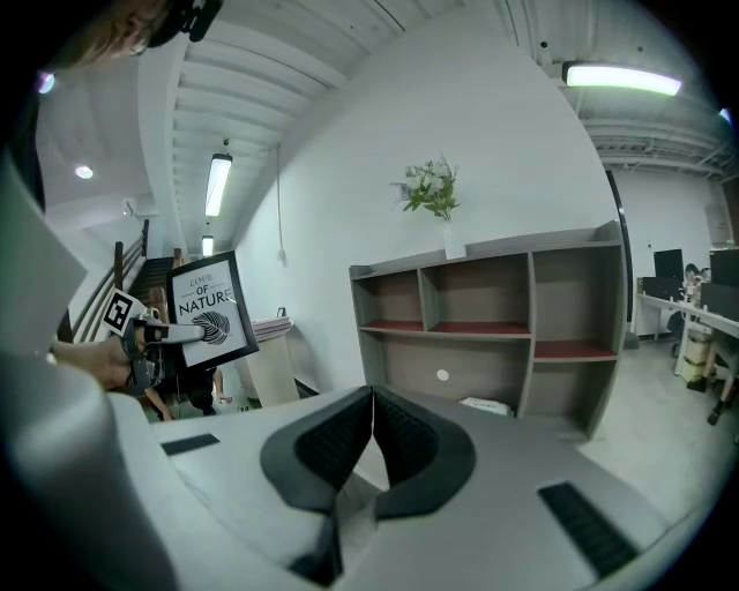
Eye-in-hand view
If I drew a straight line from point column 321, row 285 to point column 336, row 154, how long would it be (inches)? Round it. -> It comes to 34 in.
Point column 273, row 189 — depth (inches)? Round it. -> About 61 in.
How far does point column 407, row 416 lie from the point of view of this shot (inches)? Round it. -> It's roughly 3 in from the lens.
